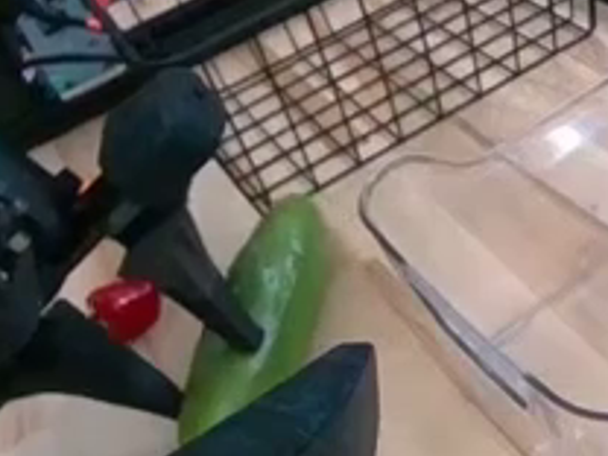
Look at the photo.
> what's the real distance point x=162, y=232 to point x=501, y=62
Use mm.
292
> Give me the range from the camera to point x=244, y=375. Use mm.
416
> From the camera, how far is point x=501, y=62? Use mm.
589
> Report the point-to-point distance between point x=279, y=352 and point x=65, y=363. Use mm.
85
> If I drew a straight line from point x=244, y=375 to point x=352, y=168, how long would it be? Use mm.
183
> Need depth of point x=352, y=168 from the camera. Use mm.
561
